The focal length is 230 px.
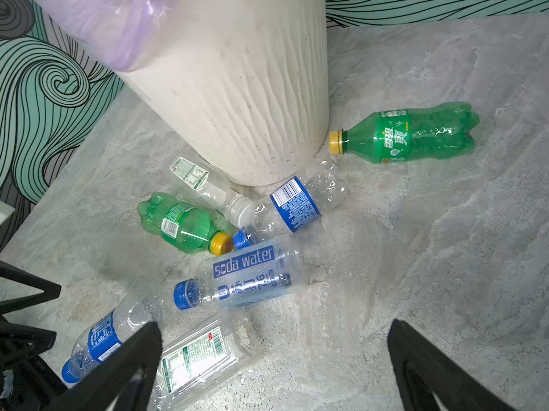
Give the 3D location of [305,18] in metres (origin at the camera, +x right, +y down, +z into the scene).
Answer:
(0.027, -0.154, 0.202)

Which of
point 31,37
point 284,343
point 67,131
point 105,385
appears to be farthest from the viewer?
point 67,131

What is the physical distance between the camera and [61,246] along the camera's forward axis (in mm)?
452

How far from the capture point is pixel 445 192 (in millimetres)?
280

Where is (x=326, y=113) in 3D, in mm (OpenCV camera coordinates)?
(78, -128, 345)

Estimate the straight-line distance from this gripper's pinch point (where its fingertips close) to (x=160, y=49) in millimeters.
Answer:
190

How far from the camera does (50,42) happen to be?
0.542 m

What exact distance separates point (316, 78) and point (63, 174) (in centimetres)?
63.2

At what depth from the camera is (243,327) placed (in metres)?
0.262

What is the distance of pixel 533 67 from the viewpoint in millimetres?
311

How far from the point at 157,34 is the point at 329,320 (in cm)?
29.1

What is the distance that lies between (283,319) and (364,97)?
336 millimetres

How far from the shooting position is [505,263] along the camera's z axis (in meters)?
0.236

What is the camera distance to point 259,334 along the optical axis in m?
0.280

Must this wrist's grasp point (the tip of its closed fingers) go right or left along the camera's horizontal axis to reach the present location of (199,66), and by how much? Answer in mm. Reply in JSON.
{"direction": "left", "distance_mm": 59}

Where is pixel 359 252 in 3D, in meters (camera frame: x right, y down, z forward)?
(0.103, 0.053, 0.283)

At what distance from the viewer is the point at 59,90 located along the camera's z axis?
0.573m

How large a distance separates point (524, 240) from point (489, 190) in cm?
5.8

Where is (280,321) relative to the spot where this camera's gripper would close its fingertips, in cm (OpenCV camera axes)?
(0.9, 8.1, 18.4)

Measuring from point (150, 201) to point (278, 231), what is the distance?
205 millimetres

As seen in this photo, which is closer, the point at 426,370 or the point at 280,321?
the point at 426,370

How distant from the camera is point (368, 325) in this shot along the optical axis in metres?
0.250

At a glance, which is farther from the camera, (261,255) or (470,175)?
(470,175)

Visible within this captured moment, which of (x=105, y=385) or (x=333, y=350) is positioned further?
(x=333, y=350)

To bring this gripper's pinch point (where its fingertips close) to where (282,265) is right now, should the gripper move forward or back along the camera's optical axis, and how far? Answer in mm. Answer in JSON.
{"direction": "forward", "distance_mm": 152}

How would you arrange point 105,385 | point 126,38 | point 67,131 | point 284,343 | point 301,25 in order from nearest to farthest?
point 105,385
point 126,38
point 301,25
point 284,343
point 67,131

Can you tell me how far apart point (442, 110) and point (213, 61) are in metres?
0.251
